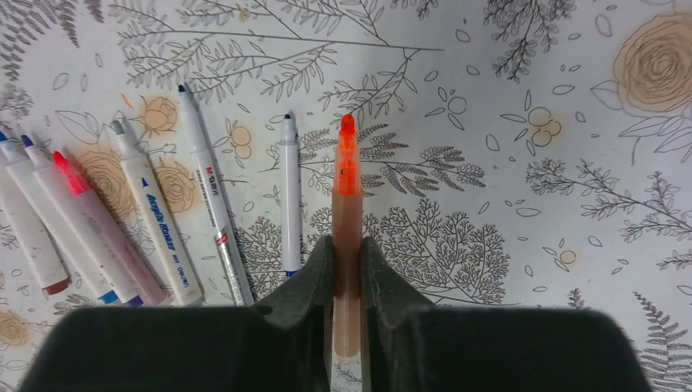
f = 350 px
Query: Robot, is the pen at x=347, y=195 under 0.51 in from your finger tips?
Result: No.
